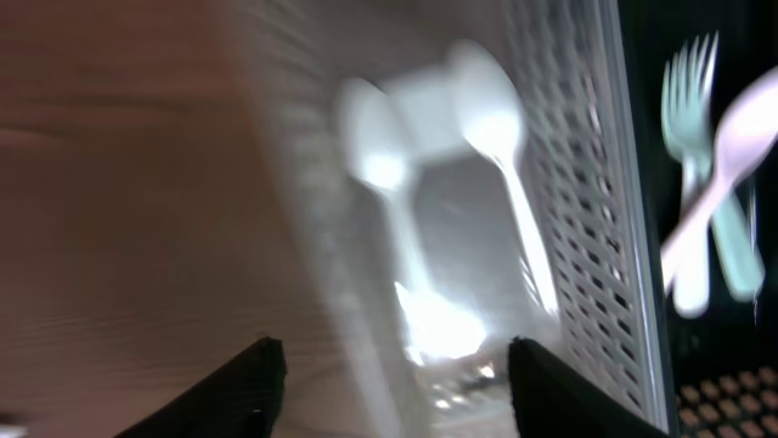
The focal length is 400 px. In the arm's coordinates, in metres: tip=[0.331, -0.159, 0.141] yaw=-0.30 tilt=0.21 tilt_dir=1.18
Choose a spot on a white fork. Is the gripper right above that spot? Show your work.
White fork: at (687, 84)
Spot straight below the gripper: (385, 214)
Offset right in the image ≈ 0.160 m
Offset up in the image ≈ 0.078 m
Image right, in the arm's axes = (cos(yaw), sin(yaw)) = (cos(-0.30), sin(-0.30)) = (0.955, -0.296)
Image up, in the arm's axes = (-sin(yaw), cos(yaw)) = (0.296, 0.955)
Move = offset right × image right + offset up × image up = 0.160 × (0.955, -0.296) + 0.078 × (0.296, 0.955) = (0.176, 0.027) m
Target = tip + move = (0.331, -0.159) + (0.176, 0.027) = (0.507, -0.132) m
Distance to move = √(0.176² + 0.027²) = 0.178 m
Lined up (within 0.02 m)? 0.178 ≥ 0.02, so no
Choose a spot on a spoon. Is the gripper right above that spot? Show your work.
Spoon: at (488, 104)
Spot straight below the gripper: (385, 214)
Offset right in the image ≈ 0.058 m
Offset up in the image ≈ 0.066 m
Image right, in the arm's axes = (cos(yaw), sin(yaw)) = (cos(-0.30), sin(-0.30)) = (0.955, -0.296)
Image up, in the arm's axes = (-sin(yaw), cos(yaw)) = (0.296, 0.955)
Move = offset right × image right + offset up × image up = 0.058 × (0.955, -0.296) + 0.066 × (0.296, 0.955) = (0.075, 0.046) m
Target = tip + move = (0.331, -0.159) + (0.075, 0.046) = (0.406, -0.113) m
Distance to move = √(0.075² + 0.046²) = 0.088 m
Lined up (within 0.02 m)? 0.088 ≥ 0.02, so no
